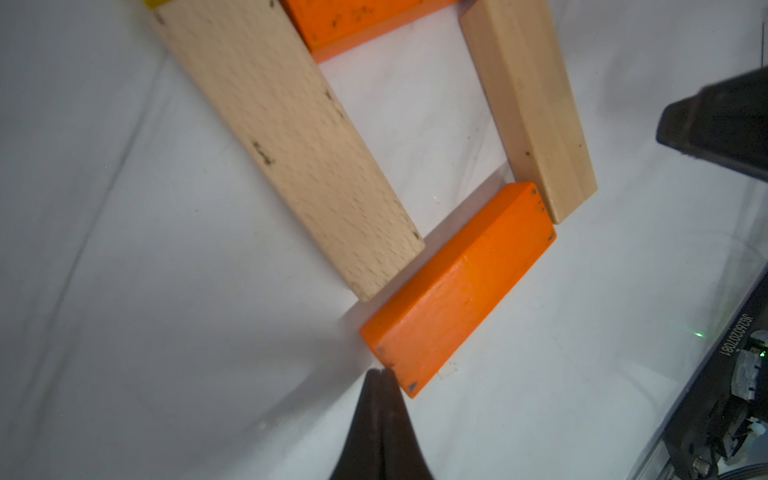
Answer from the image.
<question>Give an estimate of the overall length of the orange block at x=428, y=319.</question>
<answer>about 87 millimeters</answer>
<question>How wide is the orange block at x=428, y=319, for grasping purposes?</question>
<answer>about 30 millimeters</answer>
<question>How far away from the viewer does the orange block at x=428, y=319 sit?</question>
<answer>about 97 millimeters</answer>
